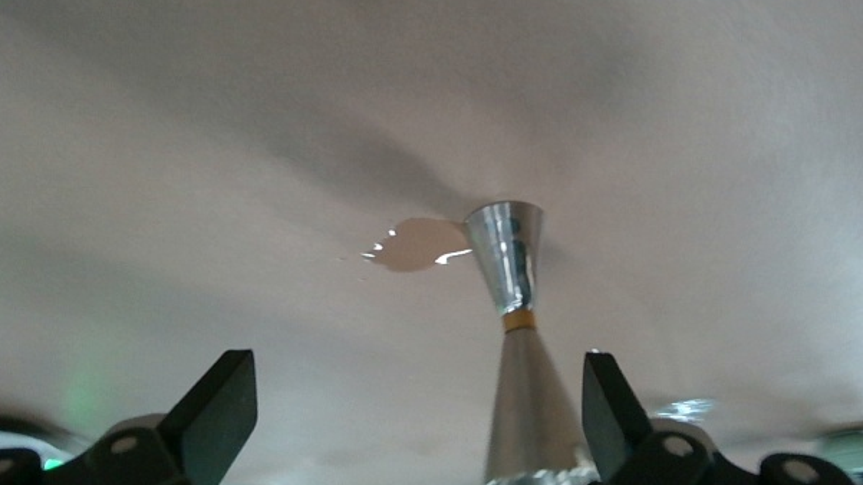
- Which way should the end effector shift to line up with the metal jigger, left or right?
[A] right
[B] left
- [A] right
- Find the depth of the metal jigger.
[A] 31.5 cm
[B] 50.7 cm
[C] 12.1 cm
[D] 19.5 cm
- [D] 19.5 cm
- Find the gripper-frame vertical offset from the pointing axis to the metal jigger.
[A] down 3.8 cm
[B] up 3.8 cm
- [A] down 3.8 cm
